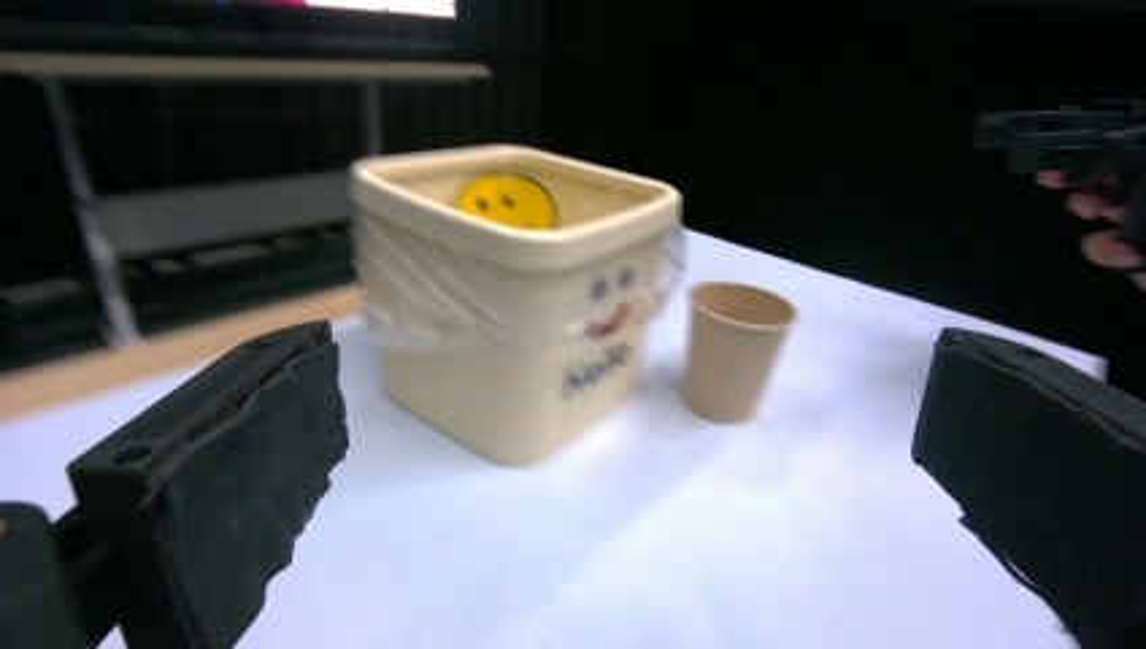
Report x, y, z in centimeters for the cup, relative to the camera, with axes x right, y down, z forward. (9.9, 3.5, 39.0)
